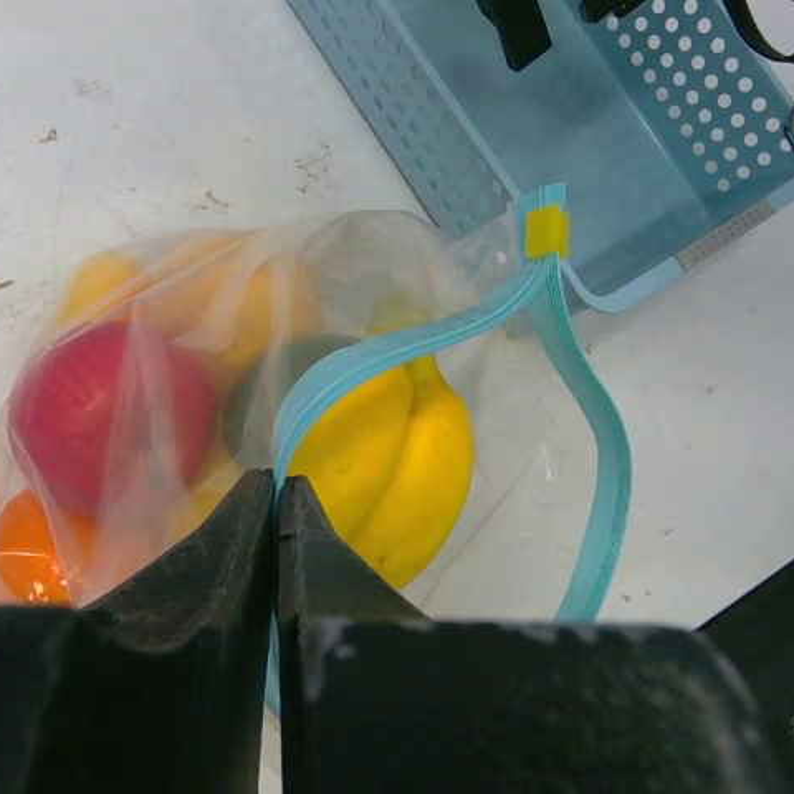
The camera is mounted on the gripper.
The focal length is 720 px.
In the real world, how wide is the red apple? Use centimetres. Roughly is fine. Say it as you would aloud. seven centimetres
The basket or the red apple, farther from camera? the basket
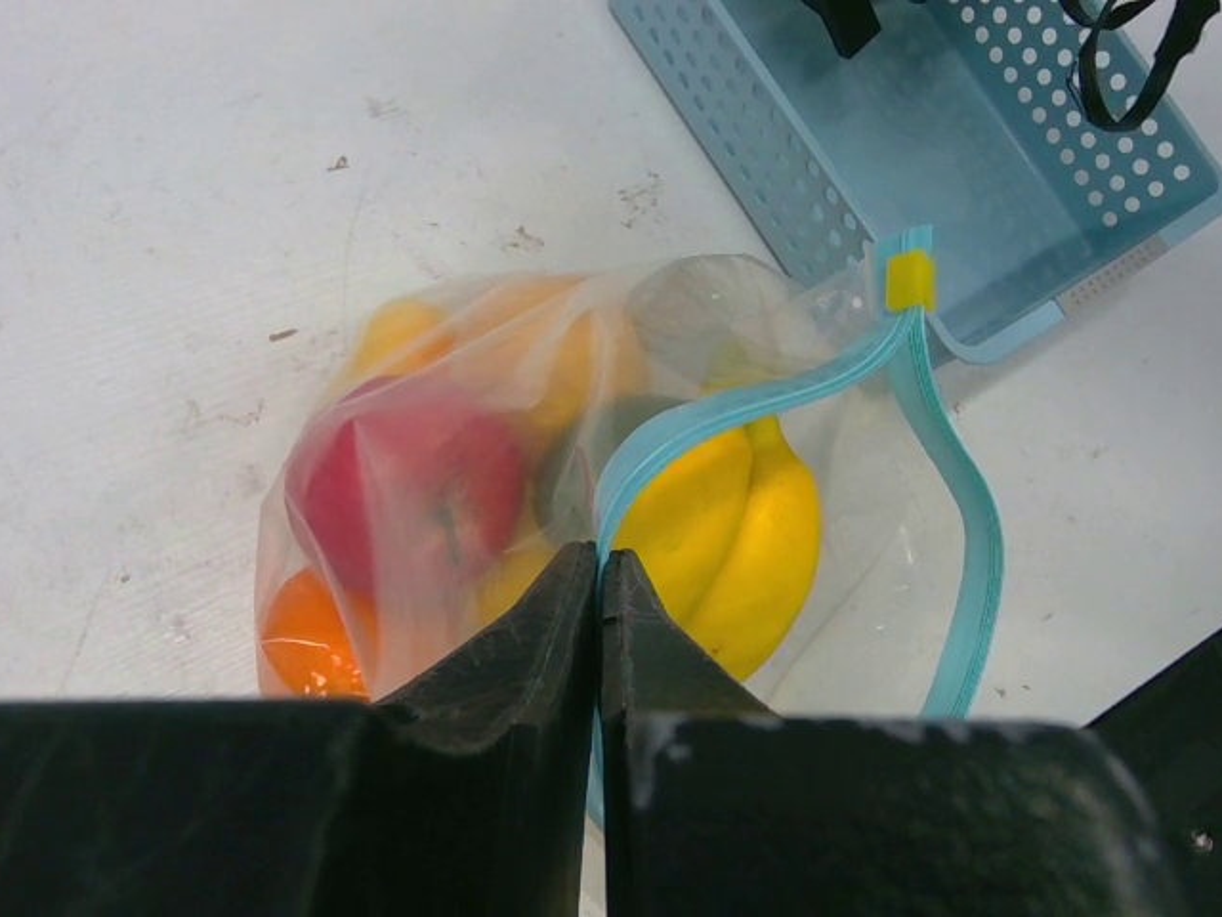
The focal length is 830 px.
The basket or the red apple, farther from camera? the basket
